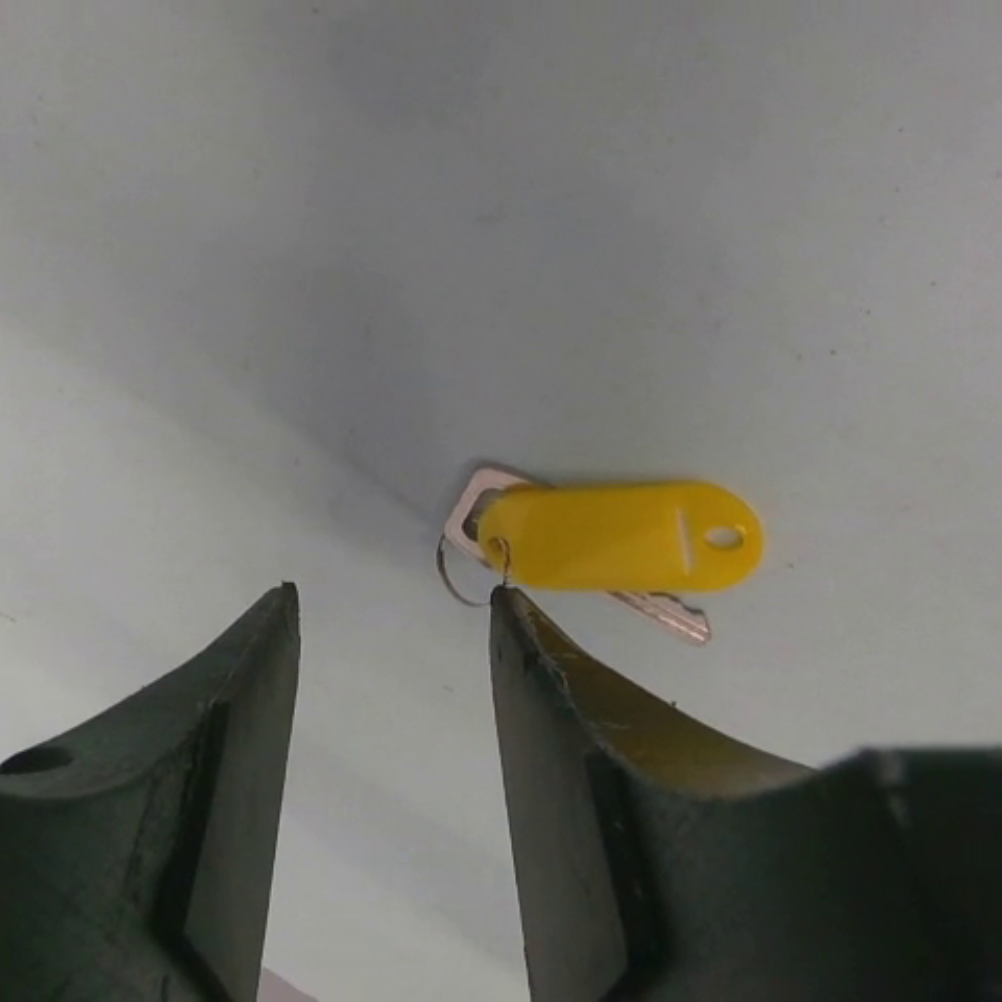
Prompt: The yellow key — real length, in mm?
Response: About 47 mm, I think.

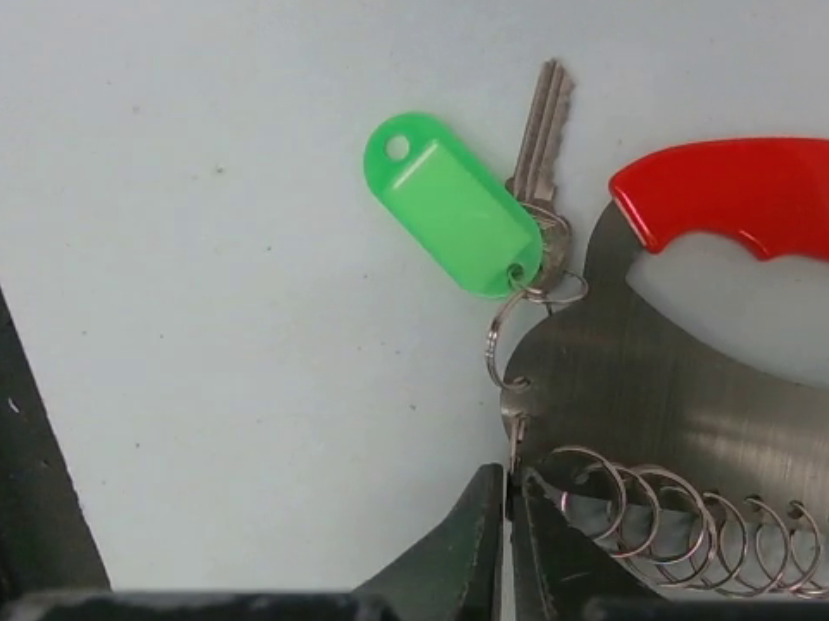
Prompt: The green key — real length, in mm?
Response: About 48 mm, I think.

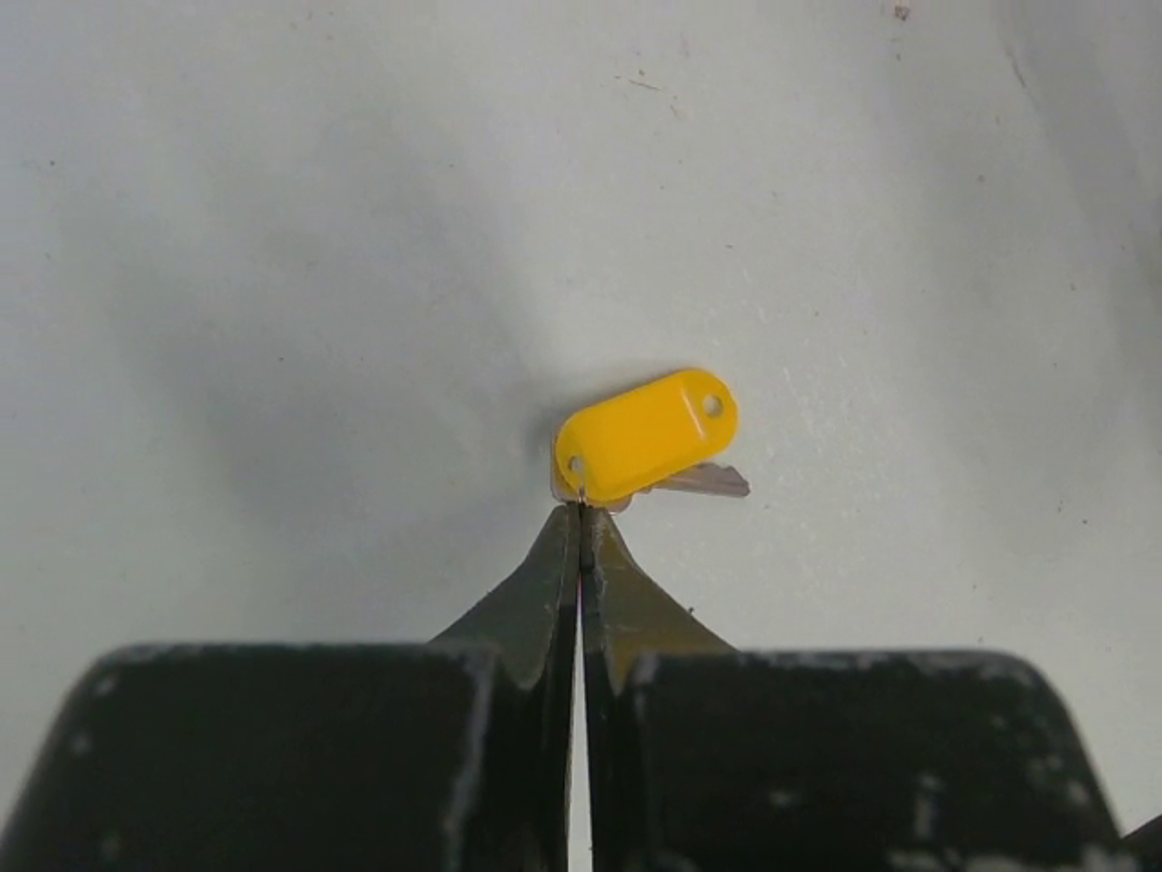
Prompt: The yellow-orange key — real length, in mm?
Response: About 45 mm, I think.

